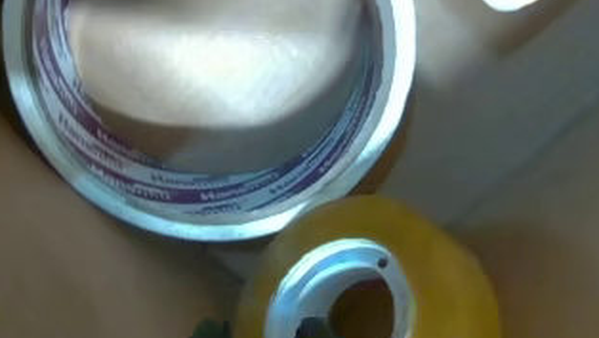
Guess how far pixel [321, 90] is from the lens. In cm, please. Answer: 16 centimeters.
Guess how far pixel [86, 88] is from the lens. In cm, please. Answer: 16 centimeters.
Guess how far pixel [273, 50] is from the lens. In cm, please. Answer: 16 centimeters.
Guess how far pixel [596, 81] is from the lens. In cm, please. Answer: 16 centimeters.
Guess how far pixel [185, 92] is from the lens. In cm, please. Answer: 16 centimeters.
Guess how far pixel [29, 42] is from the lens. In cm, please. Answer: 14 centimeters.
